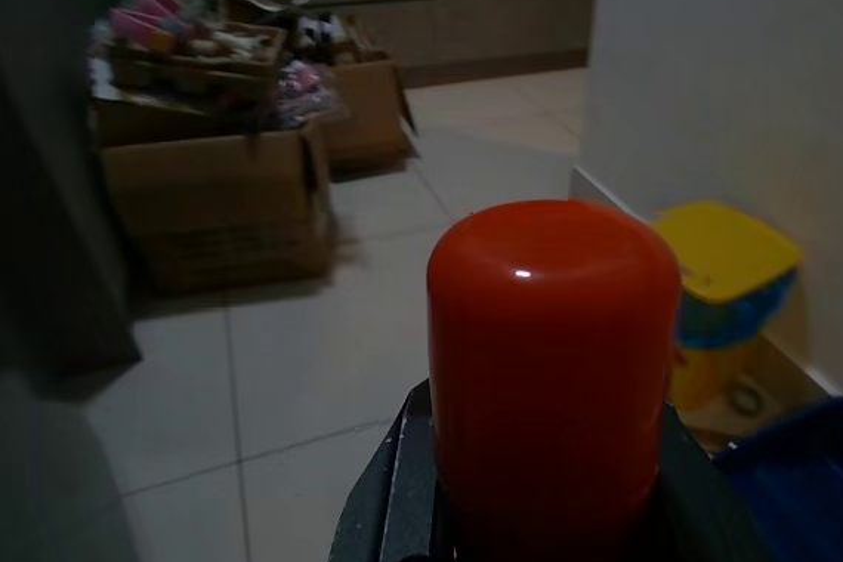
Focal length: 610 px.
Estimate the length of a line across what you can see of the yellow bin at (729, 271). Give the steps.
True size: about 28.7 cm
Endpoints: (723, 206), (739, 372)
Size in pixels = sqrt((739 - 723)^2 + (372 - 206)^2) = 167 px
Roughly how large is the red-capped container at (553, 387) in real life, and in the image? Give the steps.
True size: about 4.0 cm
Endpoints: (553, 201), (553, 553)
Size in pixels = 553 - 201 = 352 px
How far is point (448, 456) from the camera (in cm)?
6.8
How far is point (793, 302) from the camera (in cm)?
96.1
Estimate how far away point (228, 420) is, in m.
1.003
